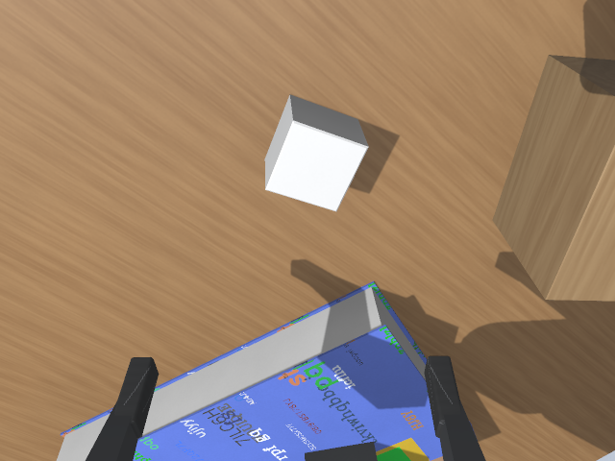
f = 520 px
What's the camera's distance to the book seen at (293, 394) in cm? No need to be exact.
21

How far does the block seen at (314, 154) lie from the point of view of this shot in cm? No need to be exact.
16

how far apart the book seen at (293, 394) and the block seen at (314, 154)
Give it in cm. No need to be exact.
11

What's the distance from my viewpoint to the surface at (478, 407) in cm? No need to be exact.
27

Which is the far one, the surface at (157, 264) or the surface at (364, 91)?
surface at (157, 264)

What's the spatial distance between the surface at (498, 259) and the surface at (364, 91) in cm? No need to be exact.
9

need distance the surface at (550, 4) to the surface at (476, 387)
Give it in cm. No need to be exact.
18

